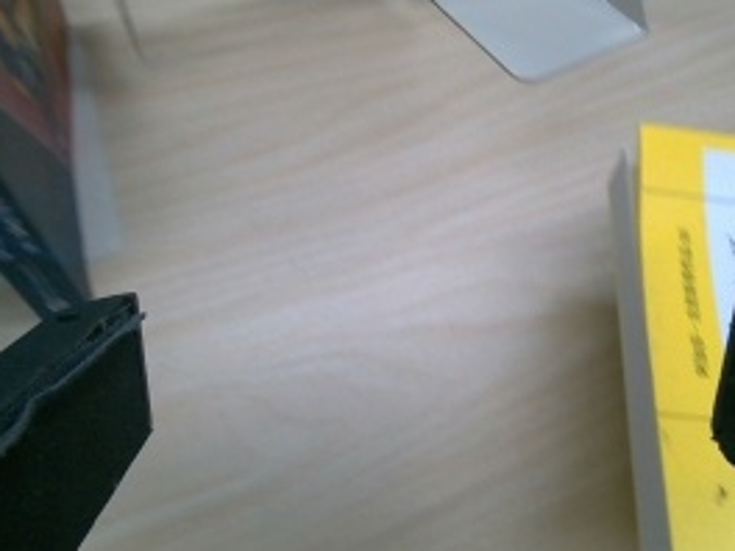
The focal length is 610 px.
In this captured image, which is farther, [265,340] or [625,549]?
[265,340]

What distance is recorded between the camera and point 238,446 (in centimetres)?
19.0

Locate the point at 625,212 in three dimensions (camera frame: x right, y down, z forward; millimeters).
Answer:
(80, -19, 186)

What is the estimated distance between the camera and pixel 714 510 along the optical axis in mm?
138

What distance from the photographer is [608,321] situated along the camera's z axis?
0.725 ft

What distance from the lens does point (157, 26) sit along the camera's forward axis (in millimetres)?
295

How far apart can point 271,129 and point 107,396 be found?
0.20 meters

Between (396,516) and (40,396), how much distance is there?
5.43 inches

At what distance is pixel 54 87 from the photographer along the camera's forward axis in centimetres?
23.7

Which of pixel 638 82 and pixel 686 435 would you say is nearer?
pixel 686 435

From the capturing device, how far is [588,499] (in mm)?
187

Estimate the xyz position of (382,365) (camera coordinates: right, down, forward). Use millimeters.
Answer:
(5, 31, 207)

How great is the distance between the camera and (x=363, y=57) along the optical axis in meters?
0.29

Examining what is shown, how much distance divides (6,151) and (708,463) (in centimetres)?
19.6

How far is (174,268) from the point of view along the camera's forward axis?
22.3 centimetres

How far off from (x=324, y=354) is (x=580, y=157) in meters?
0.14

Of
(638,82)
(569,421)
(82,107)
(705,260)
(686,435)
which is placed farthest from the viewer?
(638,82)

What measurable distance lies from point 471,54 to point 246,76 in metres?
0.11

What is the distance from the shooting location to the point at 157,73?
0.28 m

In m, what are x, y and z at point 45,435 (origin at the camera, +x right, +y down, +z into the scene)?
(-0.035, 0.018, 0.066)

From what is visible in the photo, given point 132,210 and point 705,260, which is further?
point 132,210

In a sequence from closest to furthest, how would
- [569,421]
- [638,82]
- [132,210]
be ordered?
[569,421] < [132,210] < [638,82]

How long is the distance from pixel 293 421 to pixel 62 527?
12.7 centimetres
